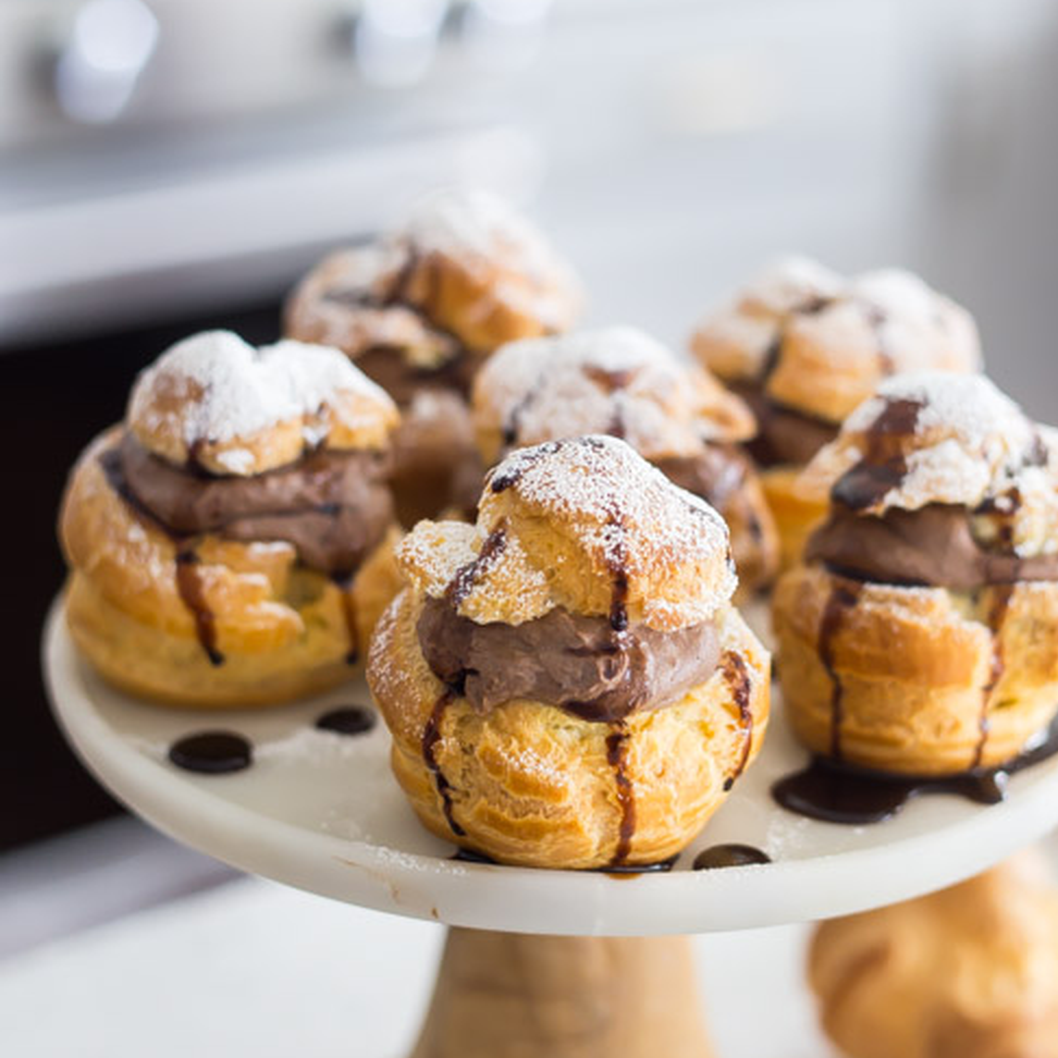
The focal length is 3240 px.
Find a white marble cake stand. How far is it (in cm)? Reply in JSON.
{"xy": [549, 1009], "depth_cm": 67.3}
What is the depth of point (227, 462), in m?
0.660
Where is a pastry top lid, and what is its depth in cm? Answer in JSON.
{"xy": [580, 540], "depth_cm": 59.5}
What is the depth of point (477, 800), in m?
0.600
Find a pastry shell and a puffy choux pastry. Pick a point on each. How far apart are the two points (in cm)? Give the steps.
Pastry shell: at (939, 665), depth ~ 63.7 cm
Puffy choux pastry: at (569, 662), depth ~ 59.9 cm
Difference across the image ~ 7.2 cm
Depth difference = 63.7 - 59.9 = 3.8 cm
Distance = sqrt(difference across the image**2 + depth difference**2) = sqrt(7.2**2 + 3.8**2) = 8.1 cm
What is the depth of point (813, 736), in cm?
65.6
